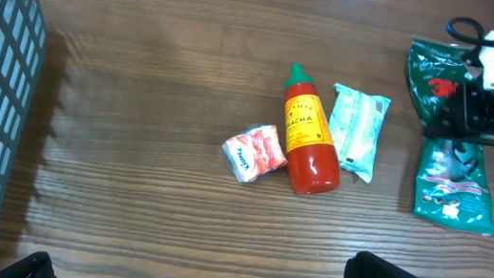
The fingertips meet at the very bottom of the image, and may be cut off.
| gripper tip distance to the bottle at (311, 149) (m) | 0.301 |
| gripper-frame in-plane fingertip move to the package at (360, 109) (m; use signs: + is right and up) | (0.210, -0.051) |
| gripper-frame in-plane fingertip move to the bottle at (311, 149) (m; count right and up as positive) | (0.126, -0.079) |
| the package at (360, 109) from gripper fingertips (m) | 0.397 |
